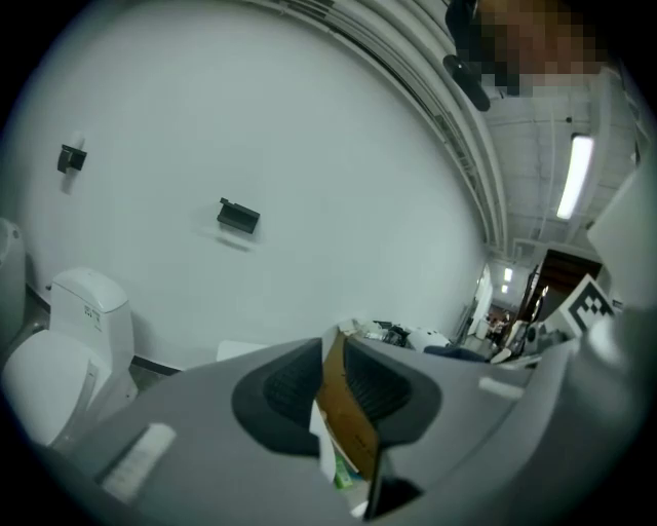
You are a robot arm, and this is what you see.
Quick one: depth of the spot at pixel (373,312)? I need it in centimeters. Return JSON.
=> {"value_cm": 116.5}
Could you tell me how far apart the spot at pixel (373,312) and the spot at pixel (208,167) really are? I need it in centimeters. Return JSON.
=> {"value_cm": 135.8}
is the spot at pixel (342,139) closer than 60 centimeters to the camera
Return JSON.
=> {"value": false}
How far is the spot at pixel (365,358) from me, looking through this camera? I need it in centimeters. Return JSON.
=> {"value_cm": 8.6}
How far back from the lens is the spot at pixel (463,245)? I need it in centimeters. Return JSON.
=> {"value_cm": 179.9}
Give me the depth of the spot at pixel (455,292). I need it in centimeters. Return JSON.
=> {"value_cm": 203.3}
